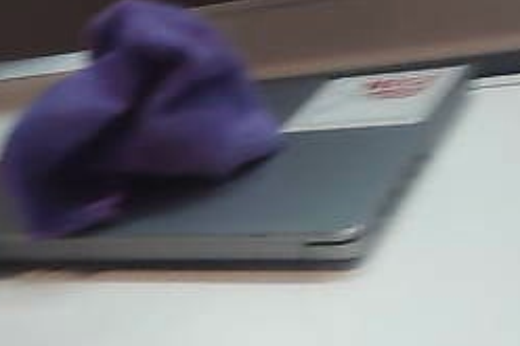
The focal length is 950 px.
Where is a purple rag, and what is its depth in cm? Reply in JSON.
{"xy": [164, 103], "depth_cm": 53.0}
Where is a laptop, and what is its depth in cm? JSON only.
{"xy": [313, 204], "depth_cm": 49.3}
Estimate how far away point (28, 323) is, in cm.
50.1
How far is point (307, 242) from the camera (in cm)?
46.7
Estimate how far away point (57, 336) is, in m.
0.482
